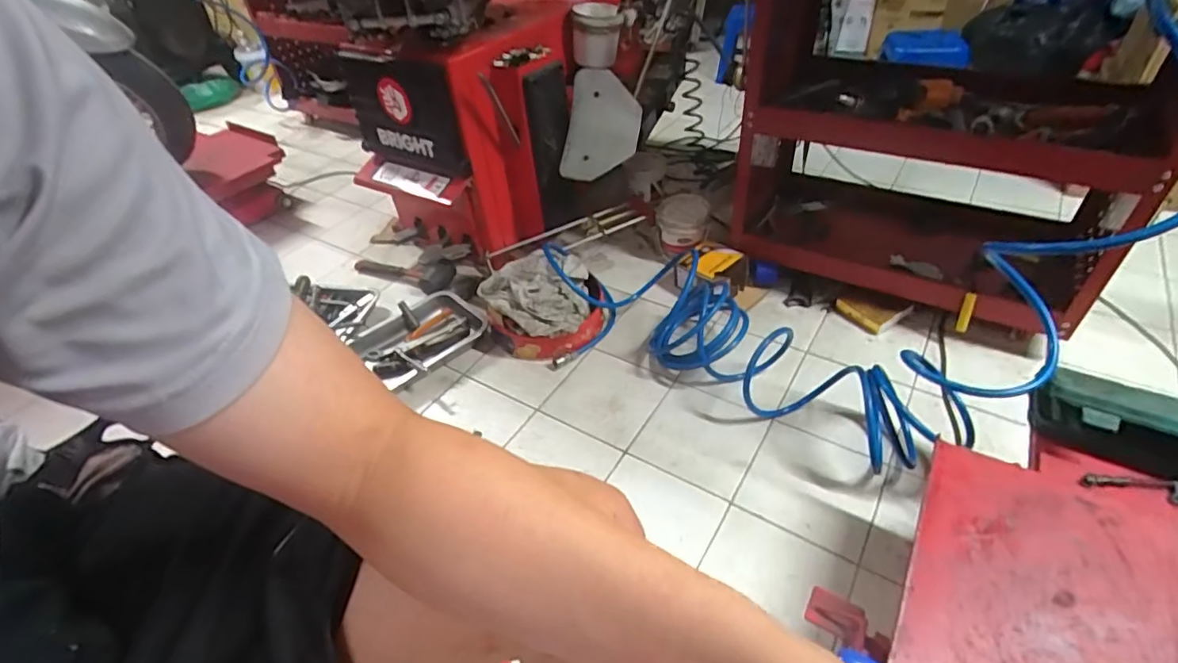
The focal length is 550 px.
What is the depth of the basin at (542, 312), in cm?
121.7
